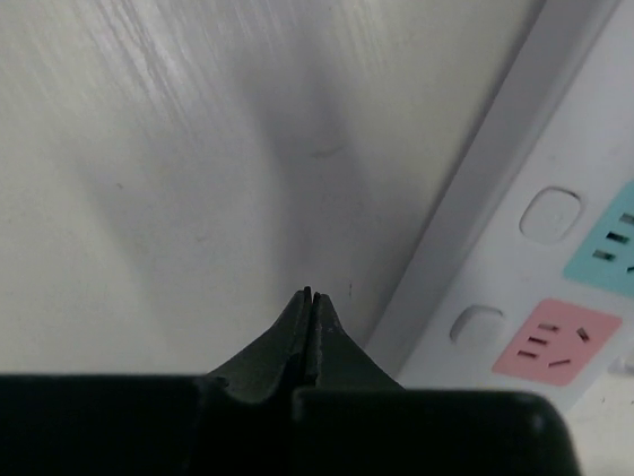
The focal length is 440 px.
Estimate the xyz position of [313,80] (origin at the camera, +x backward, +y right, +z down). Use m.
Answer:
(-0.126, -0.001, -0.044)

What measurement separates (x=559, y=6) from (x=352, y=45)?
2.13 inches

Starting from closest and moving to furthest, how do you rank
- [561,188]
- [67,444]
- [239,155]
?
[67,444], [561,188], [239,155]

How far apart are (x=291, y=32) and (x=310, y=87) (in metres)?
0.015

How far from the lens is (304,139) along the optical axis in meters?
0.135

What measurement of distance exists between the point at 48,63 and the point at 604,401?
26.4 centimetres

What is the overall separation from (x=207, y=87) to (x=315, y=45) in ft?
0.106

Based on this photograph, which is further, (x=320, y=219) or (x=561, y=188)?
(x=320, y=219)

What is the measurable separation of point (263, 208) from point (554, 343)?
0.348ft

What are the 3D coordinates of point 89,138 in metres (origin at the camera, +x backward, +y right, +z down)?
(-0.130, -0.066, -0.029)

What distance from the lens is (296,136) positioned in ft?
0.439

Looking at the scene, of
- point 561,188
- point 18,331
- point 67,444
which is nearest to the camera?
point 67,444

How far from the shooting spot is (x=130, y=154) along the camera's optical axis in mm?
133

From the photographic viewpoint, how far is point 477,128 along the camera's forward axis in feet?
0.447

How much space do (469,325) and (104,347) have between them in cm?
13.4

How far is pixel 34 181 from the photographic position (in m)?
0.136

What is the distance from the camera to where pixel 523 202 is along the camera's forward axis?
0.116 m

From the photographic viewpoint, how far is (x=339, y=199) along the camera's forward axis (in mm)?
145

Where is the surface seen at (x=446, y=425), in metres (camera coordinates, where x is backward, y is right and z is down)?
(-0.032, 0.010, 0.014)

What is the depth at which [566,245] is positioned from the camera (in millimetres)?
124

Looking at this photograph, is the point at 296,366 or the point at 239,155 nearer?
the point at 296,366

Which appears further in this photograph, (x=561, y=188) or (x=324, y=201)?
(x=324, y=201)

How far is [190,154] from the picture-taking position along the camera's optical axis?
135 millimetres
